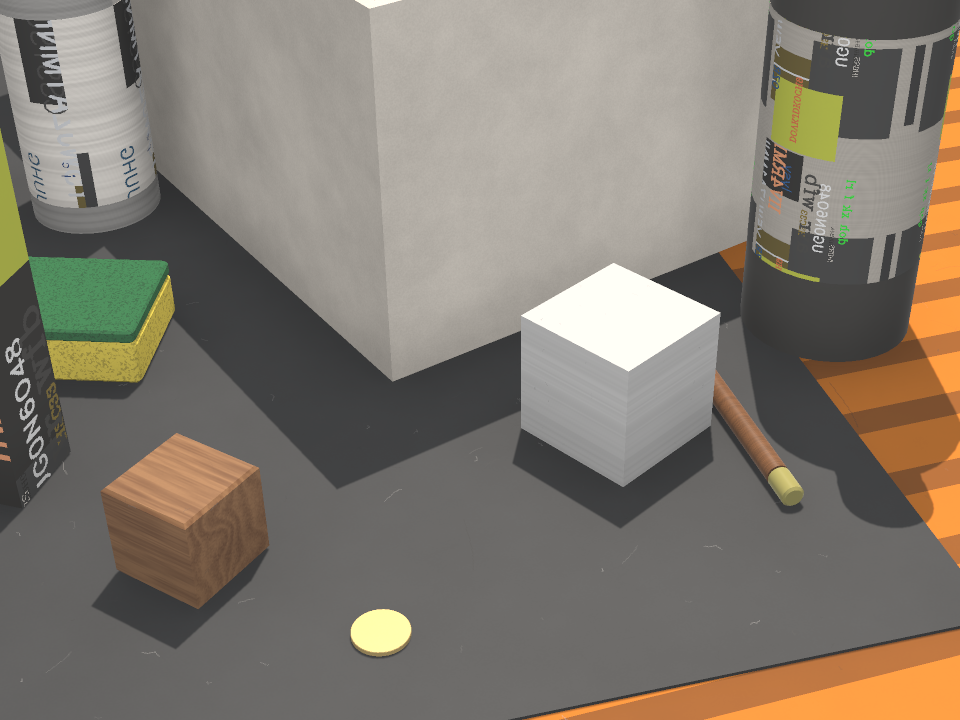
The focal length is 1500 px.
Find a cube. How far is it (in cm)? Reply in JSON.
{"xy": [618, 372], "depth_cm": 56.4}
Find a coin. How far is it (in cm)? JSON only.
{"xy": [381, 632], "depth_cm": 52.5}
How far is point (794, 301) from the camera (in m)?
0.65
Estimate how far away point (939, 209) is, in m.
0.77
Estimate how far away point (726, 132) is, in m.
0.70
